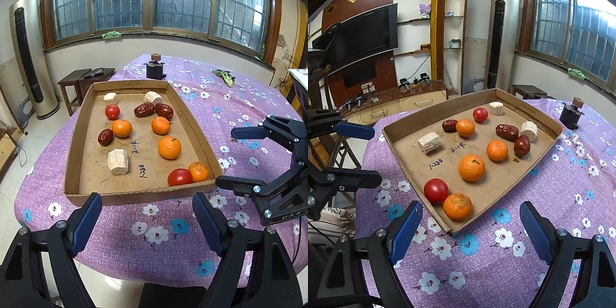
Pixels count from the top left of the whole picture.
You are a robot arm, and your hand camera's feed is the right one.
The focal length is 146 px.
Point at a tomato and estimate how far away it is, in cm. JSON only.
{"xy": [436, 190], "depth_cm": 16.1}
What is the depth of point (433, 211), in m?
0.133
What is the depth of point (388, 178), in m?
0.192
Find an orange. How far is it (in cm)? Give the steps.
Position in the image: (457, 206)
Opposite edges: (450, 219), (466, 194)
Size in the image = sqrt((466 - 450)**2 + (219 - 194)**2) = 30 px
Physical size ~ 3.2 cm
Depth = focal length * physical size / size in the image = 146 * 3.2 / 30 = 15.6 cm
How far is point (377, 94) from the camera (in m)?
1.471
